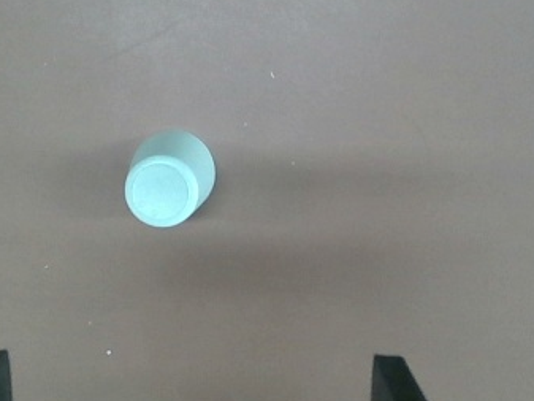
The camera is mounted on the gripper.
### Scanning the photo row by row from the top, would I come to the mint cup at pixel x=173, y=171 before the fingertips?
Yes.

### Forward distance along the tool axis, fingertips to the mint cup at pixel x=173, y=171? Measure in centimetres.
30.3cm from the fingertips.

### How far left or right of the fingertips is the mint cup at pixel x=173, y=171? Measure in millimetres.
Estimate: 35mm to the left.

